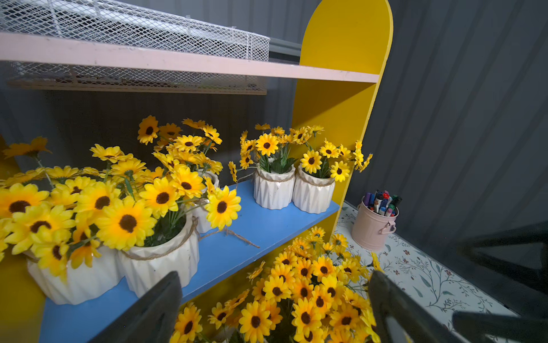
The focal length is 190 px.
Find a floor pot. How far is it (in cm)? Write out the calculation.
Position in the image: (273, 186)
Edge pixels: (253, 187), (293, 187)
Apparent span = 293 − 253 = 40 px
Physical span ≈ 8.6 cm
Distance = focal length × physical span / apparent span = 190 × 8.6 / 40 = 40.9 cm
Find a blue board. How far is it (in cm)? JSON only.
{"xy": [71, 323], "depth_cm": 21.5}
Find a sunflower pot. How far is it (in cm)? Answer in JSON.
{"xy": [147, 263], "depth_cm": 21.8}
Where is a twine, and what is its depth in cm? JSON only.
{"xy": [195, 219], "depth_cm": 27.6}
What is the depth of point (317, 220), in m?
0.413
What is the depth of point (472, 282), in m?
0.533
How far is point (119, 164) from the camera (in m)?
0.236
